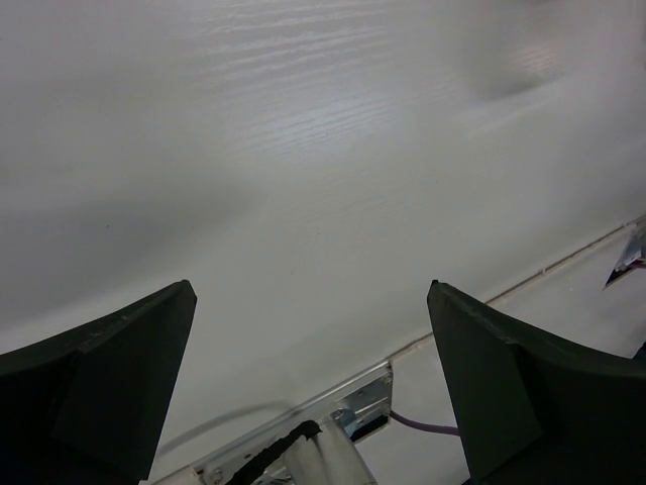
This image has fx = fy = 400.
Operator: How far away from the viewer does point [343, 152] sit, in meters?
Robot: 0.238 m
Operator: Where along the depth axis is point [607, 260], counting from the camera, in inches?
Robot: 22.1 in
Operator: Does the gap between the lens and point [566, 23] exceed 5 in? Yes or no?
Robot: yes
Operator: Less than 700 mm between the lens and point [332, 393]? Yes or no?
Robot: yes
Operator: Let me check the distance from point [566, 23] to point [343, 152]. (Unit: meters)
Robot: 0.189 m
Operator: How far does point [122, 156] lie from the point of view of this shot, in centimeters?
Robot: 17.8 cm
